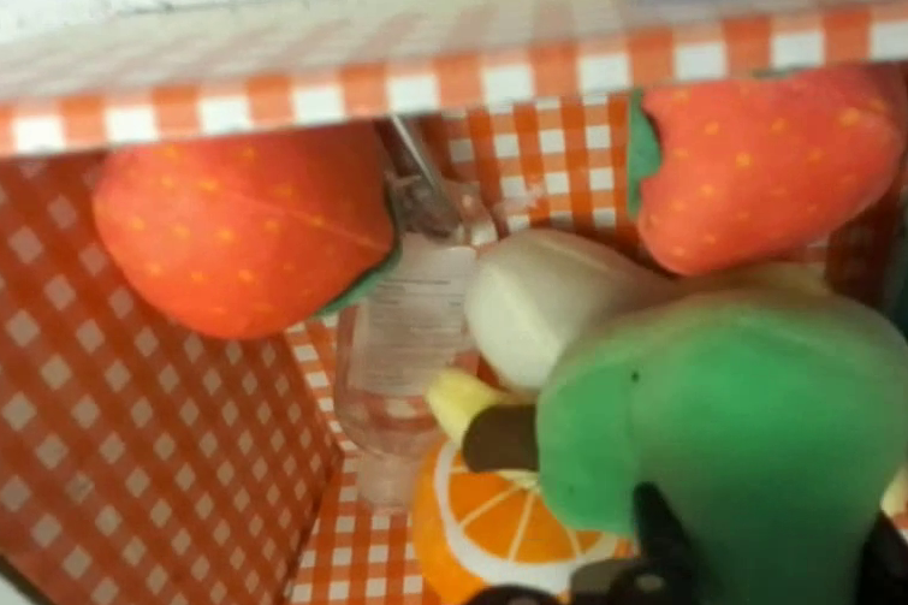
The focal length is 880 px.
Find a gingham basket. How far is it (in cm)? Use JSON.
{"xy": [106, 372], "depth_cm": 18.4}
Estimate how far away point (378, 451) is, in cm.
27.4
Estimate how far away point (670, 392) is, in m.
0.16
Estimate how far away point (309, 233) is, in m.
0.17
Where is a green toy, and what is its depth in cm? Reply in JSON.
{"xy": [731, 415], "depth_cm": 15.0}
